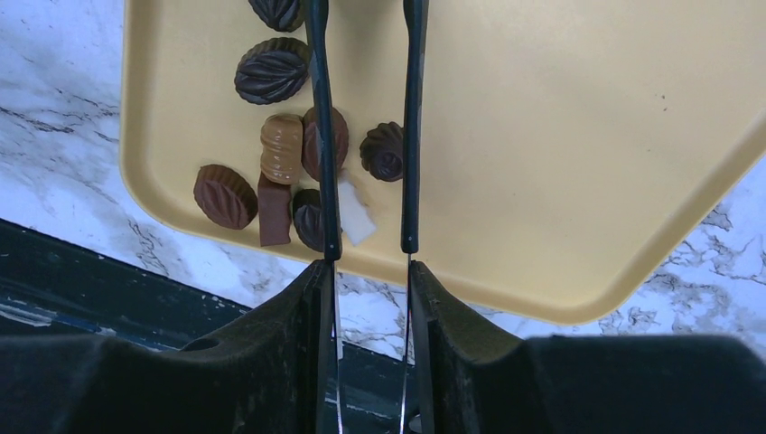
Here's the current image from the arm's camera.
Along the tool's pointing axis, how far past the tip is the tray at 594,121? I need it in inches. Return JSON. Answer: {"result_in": 3.4}
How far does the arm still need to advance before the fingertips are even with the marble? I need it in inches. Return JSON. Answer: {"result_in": 2.4}
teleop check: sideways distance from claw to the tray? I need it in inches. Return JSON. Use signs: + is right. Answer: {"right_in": 4.5}
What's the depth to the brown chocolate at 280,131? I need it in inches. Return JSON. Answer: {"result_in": 6.9}
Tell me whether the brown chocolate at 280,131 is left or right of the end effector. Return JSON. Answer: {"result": "left"}
